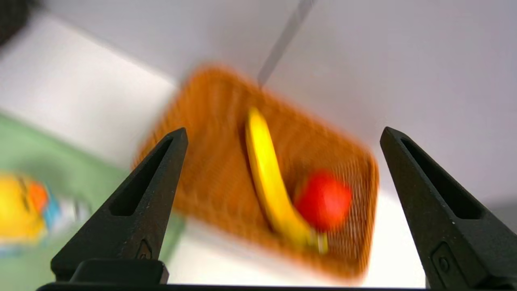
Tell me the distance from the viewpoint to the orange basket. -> The image puts the orange basket at a depth of 35.1cm.
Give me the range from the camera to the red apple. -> The red apple sits 32.1cm from the camera.
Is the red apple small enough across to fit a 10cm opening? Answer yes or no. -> Yes.
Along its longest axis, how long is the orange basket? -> Judging from the image, the orange basket is about 28.3cm long.
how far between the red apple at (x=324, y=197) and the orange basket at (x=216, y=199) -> The straight-line distance between the red apple at (x=324, y=197) and the orange basket at (x=216, y=199) is 14.1cm.
